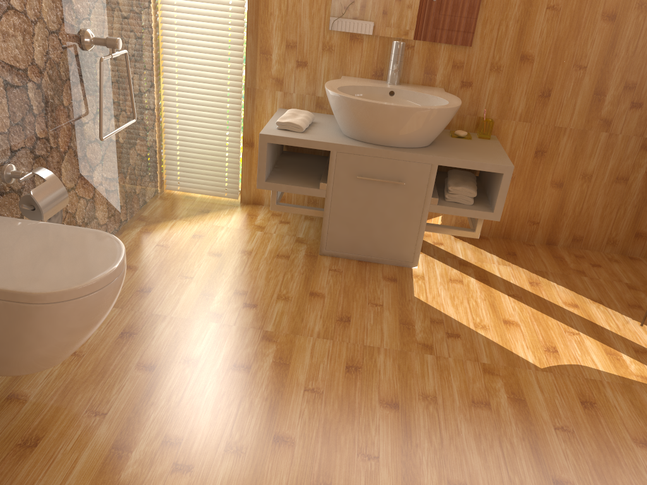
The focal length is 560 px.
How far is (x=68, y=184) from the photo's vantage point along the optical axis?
217 cm

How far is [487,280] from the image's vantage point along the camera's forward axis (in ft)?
8.83

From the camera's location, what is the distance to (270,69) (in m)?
2.87

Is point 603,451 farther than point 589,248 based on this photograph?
No

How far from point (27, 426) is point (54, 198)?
0.70 metres

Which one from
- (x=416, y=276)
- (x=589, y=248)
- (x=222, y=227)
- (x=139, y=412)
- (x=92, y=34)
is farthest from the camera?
(x=589, y=248)

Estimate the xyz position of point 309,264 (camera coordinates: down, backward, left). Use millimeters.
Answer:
(103, -2659, 67)

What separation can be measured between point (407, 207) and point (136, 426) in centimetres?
150

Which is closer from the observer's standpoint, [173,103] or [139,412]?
[139,412]

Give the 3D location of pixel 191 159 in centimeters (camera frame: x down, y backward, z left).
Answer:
(-47, -315, 74)

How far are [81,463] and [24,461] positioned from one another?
150 millimetres

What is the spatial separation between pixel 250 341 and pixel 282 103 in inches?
54.6

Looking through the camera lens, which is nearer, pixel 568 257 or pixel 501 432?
pixel 501 432

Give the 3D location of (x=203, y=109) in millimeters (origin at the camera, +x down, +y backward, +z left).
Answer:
(-712, -3001, 641)

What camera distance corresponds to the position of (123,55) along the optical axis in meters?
2.49

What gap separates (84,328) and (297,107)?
1800mm

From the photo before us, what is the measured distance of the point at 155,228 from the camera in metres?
2.82

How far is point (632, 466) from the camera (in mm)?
1730

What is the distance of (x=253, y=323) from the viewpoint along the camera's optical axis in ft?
7.19

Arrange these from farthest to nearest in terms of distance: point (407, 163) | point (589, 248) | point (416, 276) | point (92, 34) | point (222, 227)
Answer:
point (589, 248), point (222, 227), point (416, 276), point (407, 163), point (92, 34)

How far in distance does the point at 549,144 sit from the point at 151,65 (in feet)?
6.77

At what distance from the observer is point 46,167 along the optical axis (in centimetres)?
201

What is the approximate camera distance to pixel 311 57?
2821mm
